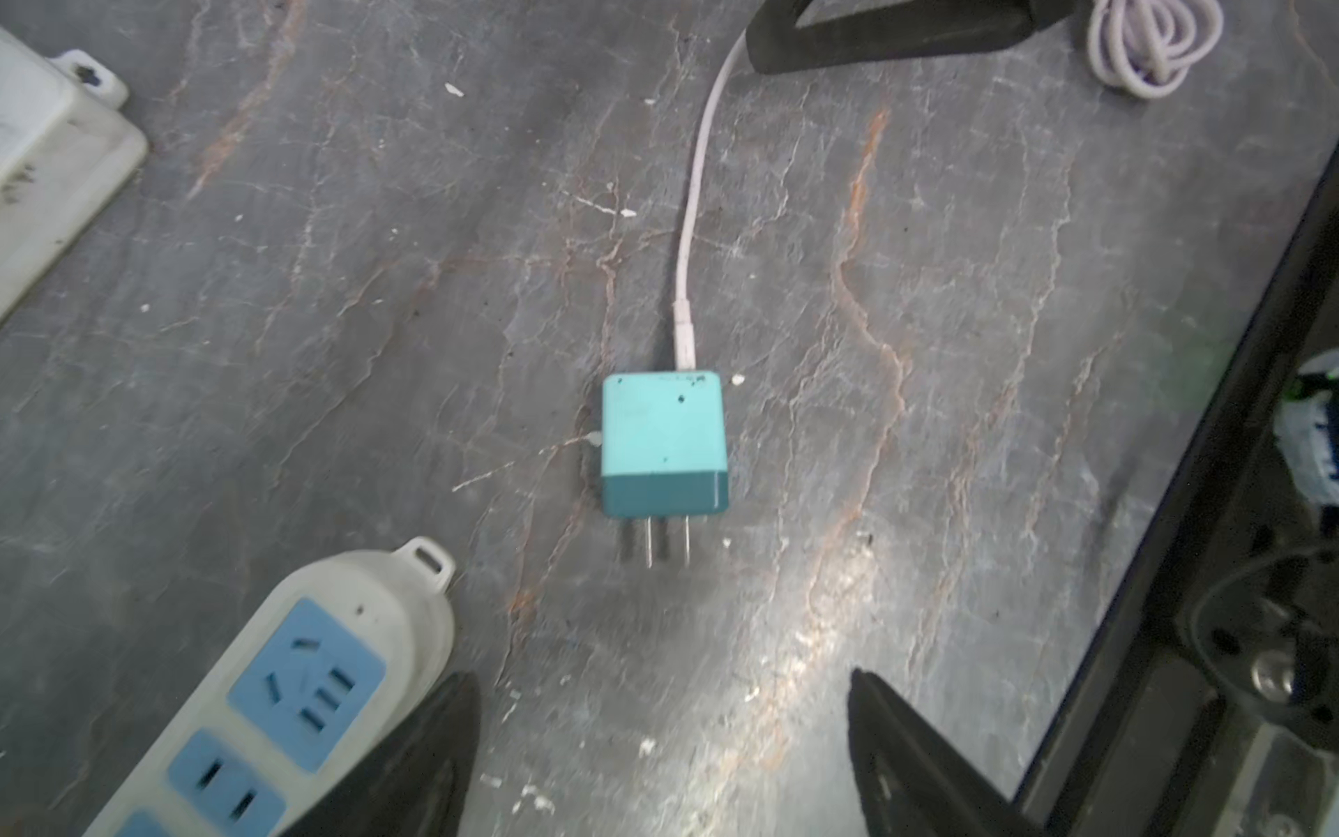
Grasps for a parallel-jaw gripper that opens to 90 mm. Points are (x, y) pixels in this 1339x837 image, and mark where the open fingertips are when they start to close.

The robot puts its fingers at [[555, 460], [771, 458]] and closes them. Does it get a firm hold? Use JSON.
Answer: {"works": true}

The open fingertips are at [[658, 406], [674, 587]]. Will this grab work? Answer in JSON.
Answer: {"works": false, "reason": "finger_hits_object"}

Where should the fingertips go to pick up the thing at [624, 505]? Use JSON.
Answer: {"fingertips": [[577, 451], [748, 445]]}

